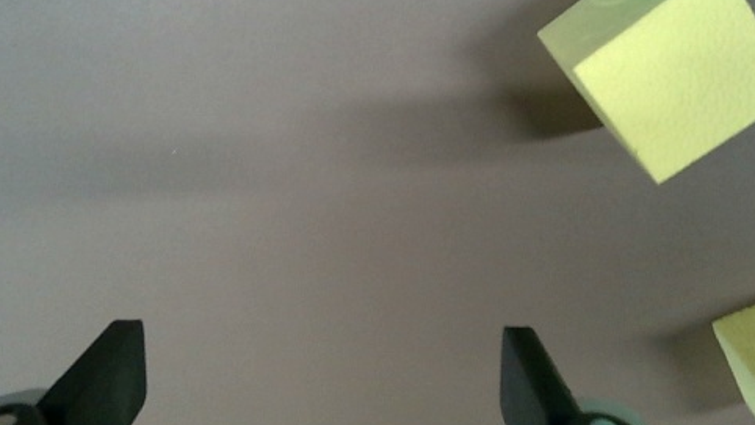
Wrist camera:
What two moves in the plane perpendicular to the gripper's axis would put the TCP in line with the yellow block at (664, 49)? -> 119 mm right / 85 mm up
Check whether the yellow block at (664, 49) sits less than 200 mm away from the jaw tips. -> Yes
